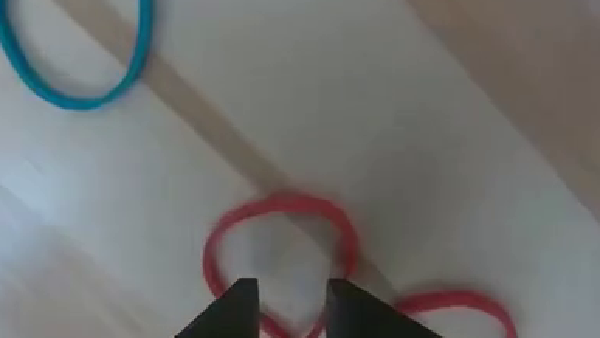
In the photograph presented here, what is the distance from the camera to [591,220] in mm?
105

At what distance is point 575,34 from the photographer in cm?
9.1

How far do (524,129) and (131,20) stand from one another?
0.249 ft

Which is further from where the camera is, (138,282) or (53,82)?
(138,282)

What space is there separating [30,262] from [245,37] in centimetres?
8.1

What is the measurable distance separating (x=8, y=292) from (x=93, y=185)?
0.05 m

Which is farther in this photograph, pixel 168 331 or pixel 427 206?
pixel 168 331

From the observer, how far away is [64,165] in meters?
0.11

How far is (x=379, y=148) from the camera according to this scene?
0.334ft

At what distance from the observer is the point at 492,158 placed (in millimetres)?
101

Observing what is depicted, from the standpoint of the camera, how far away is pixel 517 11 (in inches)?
3.54

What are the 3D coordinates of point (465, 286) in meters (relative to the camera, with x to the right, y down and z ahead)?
(0.036, 0.026, 0.114)

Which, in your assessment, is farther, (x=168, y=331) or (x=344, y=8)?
(x=168, y=331)

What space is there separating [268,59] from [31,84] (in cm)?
4.9

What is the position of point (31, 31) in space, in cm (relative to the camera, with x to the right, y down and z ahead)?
(-5.3, -2.7, 9.7)

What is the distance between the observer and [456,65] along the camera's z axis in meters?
0.09

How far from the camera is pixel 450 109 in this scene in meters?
0.10

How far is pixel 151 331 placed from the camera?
0.421ft

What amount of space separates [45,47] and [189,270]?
0.06 meters

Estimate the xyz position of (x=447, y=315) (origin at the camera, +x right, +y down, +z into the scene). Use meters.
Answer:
(0.034, 0.034, 0.118)
